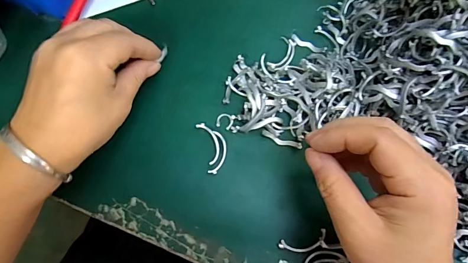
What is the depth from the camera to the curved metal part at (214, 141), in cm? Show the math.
Edge pixels: (200, 123), (214, 163)
Physical span parallel to the image plane ≈ 3.4 cm
Span in pixels = √((214 - 200)² + (163 - 123)²) = 42 px
Focal length ≈ 340 px
Distance from the camera = focal length × physical span / span in pixels = 340 × 3.4 / 42 = 27.5 cm
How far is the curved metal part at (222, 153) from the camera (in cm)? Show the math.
Edge pixels: (218, 131), (213, 174)
Physical span parallel to the image plane ≈ 3.5 cm
Span in pixels = √((218 - 213)² + (174 - 131)²) = 43 px
Distance from the camera = focal length × physical span / span in pixels = 340 × 3.5 / 43 = 27.7 cm
